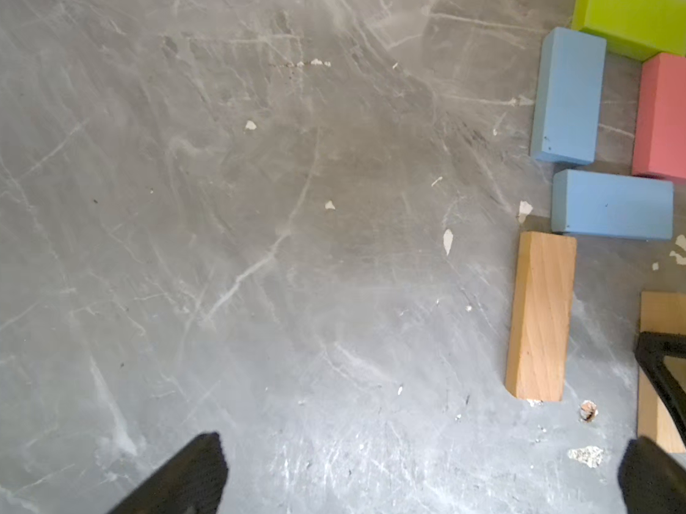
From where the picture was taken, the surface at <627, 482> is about 83mm away.
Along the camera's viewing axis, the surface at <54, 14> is 198mm out.
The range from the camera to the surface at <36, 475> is 203mm.
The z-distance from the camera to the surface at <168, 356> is 202mm.
